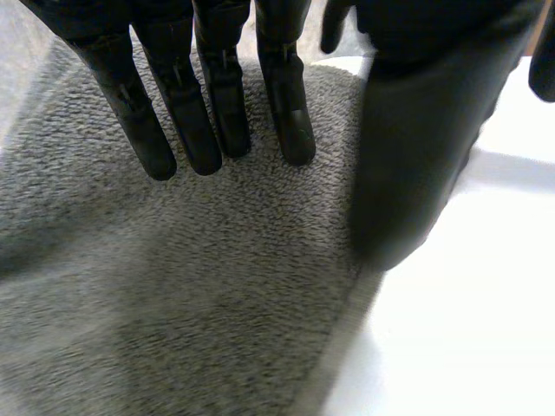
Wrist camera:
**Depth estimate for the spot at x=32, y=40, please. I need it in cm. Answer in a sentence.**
The image puts the spot at x=32, y=40 at a depth of 53.2 cm.

